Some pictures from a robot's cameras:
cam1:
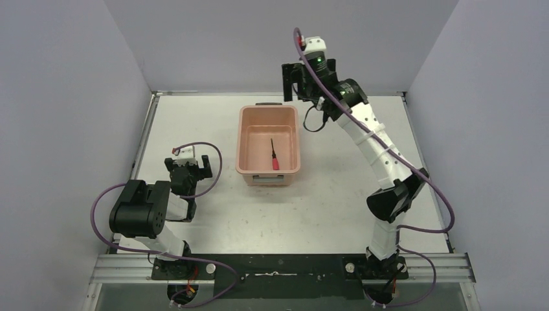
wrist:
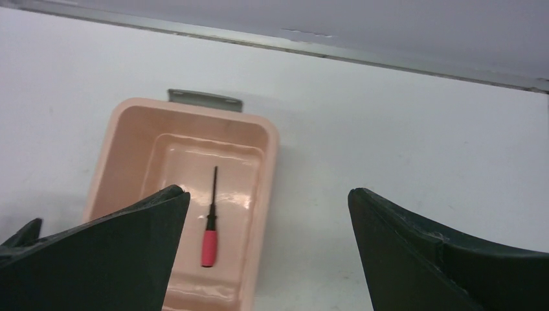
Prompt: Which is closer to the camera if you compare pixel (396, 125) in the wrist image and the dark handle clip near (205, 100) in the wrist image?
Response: The dark handle clip near (205, 100) in the wrist image.

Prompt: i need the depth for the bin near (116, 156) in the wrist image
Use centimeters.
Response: 35.9 centimeters.

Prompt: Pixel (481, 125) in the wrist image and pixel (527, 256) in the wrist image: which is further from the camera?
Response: Pixel (481, 125) in the wrist image.

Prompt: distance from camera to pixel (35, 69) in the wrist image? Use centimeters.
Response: 51.4 centimeters.

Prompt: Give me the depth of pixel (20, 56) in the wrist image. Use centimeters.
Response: 51.8 centimeters.

